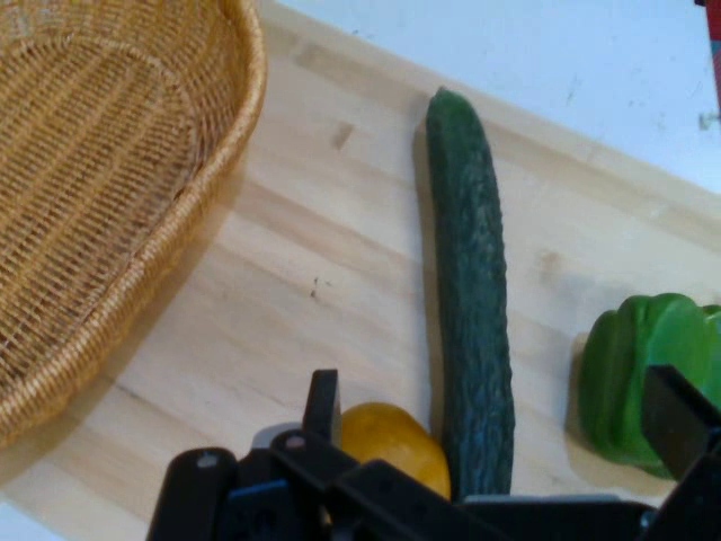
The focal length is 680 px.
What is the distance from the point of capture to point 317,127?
0.444m

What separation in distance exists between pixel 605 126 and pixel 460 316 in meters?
0.208

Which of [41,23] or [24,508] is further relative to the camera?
[41,23]

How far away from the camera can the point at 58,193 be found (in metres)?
0.399

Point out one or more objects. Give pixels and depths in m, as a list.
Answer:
- basket (113,204): 0.398 m
- fruit (394,445): 0.298 m
- pepper (616,381): 0.325 m
- cucumber (470,293): 0.358 m

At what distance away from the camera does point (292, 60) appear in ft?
1.542

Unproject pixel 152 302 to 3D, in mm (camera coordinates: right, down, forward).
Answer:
(-116, 18, 379)

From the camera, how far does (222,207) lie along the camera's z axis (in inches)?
16.19

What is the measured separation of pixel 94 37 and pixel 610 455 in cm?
40.2

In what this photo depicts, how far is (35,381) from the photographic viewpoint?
284 mm

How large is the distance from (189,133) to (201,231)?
0.067 meters

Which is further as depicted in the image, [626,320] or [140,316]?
[140,316]

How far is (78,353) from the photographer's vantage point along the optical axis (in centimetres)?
28.2

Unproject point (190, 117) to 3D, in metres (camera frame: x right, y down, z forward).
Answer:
(-0.107, -0.096, 0.431)

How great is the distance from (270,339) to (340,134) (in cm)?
14.9

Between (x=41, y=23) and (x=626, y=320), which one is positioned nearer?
(x=626, y=320)

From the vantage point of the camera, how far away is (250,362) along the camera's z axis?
14.32 inches

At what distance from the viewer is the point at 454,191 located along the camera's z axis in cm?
38.4
